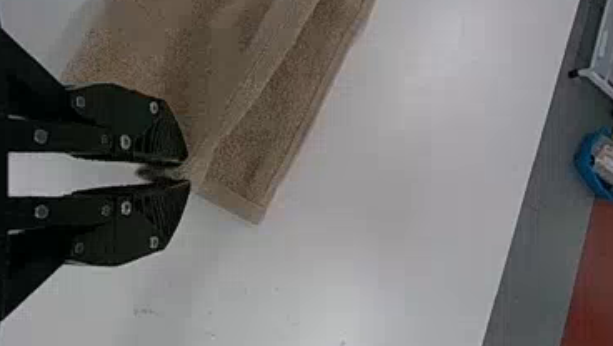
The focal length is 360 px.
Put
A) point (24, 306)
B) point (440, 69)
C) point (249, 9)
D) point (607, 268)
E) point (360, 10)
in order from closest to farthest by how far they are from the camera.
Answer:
1. point (24, 306)
2. point (249, 9)
3. point (360, 10)
4. point (440, 69)
5. point (607, 268)

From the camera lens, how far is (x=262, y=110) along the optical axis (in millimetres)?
279

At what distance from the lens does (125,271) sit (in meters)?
0.24

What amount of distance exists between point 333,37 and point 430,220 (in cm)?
19.2

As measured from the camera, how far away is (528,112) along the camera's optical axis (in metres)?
0.41

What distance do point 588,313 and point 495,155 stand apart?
1.98 meters

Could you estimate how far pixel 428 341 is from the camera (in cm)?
34.2

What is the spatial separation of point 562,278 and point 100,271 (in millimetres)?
2037

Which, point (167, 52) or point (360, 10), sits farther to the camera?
point (360, 10)

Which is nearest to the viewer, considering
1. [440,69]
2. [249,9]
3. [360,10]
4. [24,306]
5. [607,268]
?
[24,306]

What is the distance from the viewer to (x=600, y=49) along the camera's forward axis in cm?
172.1

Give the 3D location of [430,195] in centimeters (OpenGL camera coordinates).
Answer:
(11.9, -2.2, -34.7)

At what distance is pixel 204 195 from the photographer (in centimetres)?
26.5

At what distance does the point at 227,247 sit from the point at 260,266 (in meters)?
0.03

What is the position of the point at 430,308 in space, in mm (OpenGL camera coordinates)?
(119, -130, -343)

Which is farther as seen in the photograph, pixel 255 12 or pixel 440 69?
pixel 440 69

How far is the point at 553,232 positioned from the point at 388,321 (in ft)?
5.74

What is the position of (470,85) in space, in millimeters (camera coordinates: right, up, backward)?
(170, 91, -371)

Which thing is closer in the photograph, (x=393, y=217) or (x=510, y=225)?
(x=393, y=217)

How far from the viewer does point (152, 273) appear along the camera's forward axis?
0.25 meters

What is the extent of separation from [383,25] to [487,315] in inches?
12.21

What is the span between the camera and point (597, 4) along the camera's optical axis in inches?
72.37

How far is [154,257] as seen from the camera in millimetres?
252
